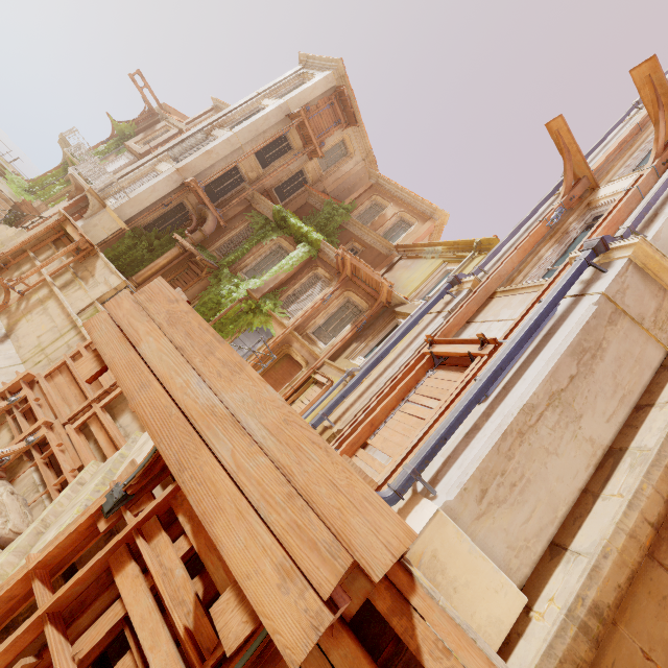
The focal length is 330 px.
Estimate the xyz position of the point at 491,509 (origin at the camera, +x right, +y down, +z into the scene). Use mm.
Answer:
(1500, 1679, 3189)

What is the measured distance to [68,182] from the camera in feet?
83.8

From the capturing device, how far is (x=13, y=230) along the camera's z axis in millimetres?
12531

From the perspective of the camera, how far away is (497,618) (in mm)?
2906

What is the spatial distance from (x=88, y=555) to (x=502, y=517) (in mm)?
3895

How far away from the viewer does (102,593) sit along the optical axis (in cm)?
273

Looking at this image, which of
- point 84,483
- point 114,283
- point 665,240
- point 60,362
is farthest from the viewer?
point 114,283

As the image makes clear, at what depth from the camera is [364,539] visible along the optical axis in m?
1.30

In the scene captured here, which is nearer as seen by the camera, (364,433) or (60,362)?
(364,433)

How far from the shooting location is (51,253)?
11758 mm

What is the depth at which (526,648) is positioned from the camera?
2.80 m

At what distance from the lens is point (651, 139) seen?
8.25 metres

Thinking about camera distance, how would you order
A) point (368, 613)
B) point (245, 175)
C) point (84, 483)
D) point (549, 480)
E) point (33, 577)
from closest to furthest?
1. point (368, 613)
2. point (33, 577)
3. point (549, 480)
4. point (84, 483)
5. point (245, 175)

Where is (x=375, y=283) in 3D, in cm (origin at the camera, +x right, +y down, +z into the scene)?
(190, -233, 1539)

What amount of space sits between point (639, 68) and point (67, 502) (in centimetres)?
1199

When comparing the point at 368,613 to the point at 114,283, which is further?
the point at 114,283

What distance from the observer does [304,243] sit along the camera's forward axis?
17125 millimetres

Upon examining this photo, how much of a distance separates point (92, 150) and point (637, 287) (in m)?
36.2

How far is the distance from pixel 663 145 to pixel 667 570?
6.90 meters

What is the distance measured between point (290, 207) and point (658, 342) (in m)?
20.9

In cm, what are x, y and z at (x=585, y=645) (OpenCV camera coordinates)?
(200, 248, 266)

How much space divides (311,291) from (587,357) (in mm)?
13540

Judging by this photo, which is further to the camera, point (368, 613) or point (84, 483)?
point (84, 483)
